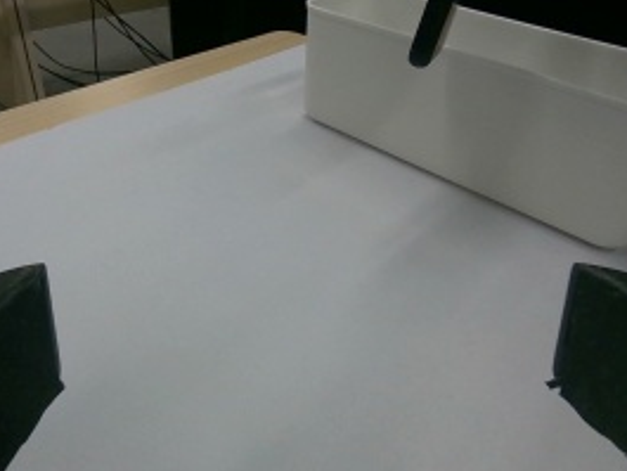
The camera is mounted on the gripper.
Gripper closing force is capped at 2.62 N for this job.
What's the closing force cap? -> The closing force is capped at 2.62 N.
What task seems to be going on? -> The gripper seems to be moving over a table beside a white container, but the exact task isn't clear.
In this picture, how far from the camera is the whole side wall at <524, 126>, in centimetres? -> approximately 33.6 centimeters
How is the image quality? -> The image is low-resolution, slightly soft and rather dim, with soft shadows.
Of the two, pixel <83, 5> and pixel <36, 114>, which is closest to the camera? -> pixel <36, 114>
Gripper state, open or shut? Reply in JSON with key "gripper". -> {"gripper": "open"}
